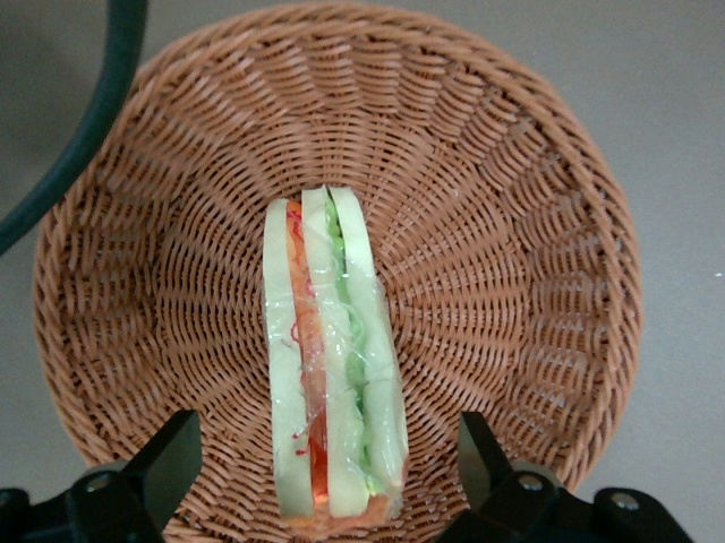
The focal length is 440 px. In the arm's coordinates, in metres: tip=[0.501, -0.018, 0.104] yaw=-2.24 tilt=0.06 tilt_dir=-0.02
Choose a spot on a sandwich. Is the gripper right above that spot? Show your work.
Sandwich: at (331, 362)
Going straight down, the gripper lands at: (332, 417)
Error right in the picture ≈ -0.001 m
Error up in the picture ≈ 0.018 m
Picture right, in the arm's axes = (cos(yaw), sin(yaw)) = (cos(-2.24), sin(-2.24)) = (-0.620, -0.784)
Picture up, in the arm's axes = (-sin(yaw), cos(yaw)) = (0.784, -0.620)
Move = error right × picture right + error up × picture up = -0.001 × (-0.620, -0.784) + 0.018 × (0.784, -0.620) = (0.015, -0.010) m
Goal = tip + move = (0.501, -0.018) + (0.015, -0.010) = (0.516, -0.028) m
Distance to move = √(0.015² + (-0.010)²) = 0.018 m
Lined up (within 0.02 m)? 0.018 < 0.02, so yes
